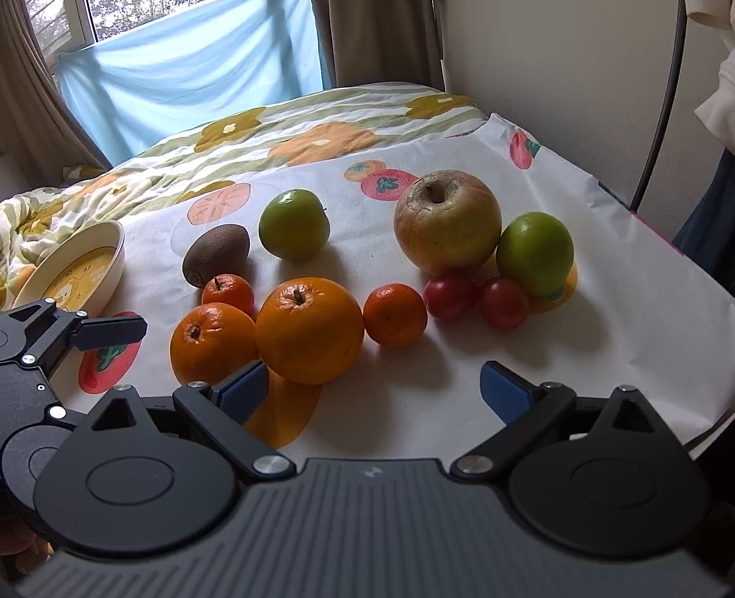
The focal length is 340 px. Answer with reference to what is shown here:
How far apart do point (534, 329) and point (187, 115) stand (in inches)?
67.34

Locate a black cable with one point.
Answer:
[667,103]

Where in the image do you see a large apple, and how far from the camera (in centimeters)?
(447, 221), 19.4 centimeters

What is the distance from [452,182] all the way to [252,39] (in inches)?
60.94

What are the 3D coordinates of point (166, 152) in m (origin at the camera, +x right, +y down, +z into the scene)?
(-0.760, -0.541, 1.056)

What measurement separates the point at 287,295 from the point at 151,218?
1.040 feet

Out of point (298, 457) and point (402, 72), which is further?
point (402, 72)

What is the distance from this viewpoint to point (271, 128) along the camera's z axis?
0.98 metres

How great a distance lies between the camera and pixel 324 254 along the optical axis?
272 millimetres

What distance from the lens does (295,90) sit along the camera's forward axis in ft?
4.56

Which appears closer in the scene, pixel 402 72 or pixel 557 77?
pixel 557 77

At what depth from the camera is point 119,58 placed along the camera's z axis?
0.98 m

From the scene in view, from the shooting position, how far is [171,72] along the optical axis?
3.742 ft

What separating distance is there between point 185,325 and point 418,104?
1036 millimetres

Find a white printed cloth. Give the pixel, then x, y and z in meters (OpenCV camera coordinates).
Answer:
(599, 350), at (0.143, 0.033, 0.177)

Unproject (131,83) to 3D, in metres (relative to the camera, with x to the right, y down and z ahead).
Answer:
(-1.113, -0.988, 1.097)

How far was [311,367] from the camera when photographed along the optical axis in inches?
6.91

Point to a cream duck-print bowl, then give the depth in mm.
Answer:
[75, 271], 312 mm

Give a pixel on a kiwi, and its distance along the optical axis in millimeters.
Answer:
(216, 255), 243 millimeters

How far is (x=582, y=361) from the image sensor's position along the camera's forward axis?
17.6cm

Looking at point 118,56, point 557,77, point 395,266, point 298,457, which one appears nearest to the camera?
point 298,457

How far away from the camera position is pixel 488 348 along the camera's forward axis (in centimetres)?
19.5

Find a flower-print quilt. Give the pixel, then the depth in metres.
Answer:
(293, 127), 0.959 metres
